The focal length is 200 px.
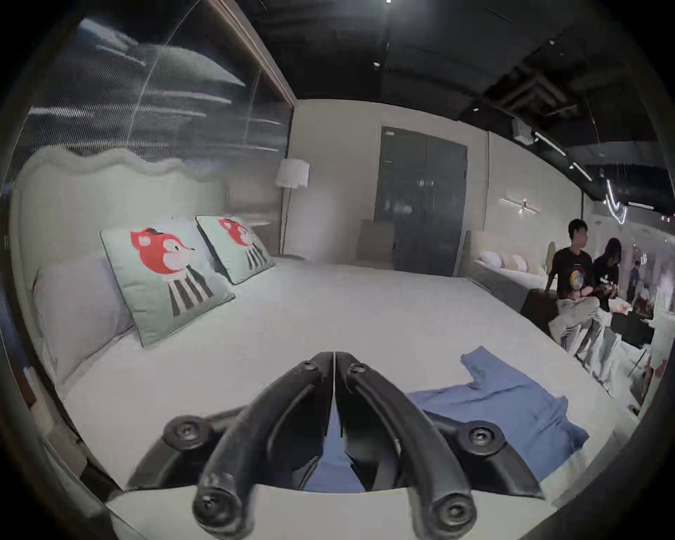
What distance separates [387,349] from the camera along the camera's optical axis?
20.45 inches

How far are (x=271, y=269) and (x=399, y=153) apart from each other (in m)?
2.566

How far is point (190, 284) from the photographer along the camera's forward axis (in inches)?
20.83

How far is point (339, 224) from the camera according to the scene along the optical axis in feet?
9.432

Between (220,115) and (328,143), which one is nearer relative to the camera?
(220,115)

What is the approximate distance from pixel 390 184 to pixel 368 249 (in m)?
1.288

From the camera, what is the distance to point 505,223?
2601mm

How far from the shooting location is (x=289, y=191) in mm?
2805

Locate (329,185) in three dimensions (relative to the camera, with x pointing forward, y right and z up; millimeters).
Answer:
(2738, -120, 1224)

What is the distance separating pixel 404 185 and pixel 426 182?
0.352m

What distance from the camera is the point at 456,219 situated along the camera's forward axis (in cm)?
272.1

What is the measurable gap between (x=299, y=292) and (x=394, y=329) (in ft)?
1.448

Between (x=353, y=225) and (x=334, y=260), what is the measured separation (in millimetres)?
603

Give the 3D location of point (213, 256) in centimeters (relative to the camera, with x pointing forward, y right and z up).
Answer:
(88.6, -62.8, 6.5)

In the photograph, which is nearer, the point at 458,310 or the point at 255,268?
the point at 458,310

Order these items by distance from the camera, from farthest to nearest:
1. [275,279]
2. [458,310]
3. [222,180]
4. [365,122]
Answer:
[365,122]
[222,180]
[275,279]
[458,310]

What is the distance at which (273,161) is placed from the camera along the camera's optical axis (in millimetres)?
2258

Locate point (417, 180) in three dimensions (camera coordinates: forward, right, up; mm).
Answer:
(2631, 1174, 1329)

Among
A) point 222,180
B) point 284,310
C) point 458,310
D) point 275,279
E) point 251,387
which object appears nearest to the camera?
point 251,387

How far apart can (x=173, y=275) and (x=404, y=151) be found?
3092mm

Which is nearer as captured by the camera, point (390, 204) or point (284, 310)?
point (284, 310)

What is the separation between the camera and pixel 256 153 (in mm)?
1794

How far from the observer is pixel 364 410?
0.231ft
